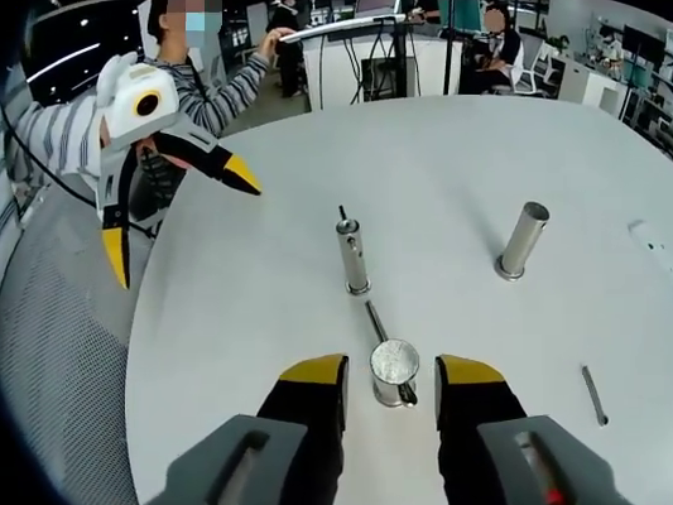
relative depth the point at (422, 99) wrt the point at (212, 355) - 28.0 centimetres
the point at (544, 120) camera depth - 36.6 centimetres
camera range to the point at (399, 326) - 17.4 centimetres
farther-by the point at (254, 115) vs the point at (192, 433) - 264.0 centimetres
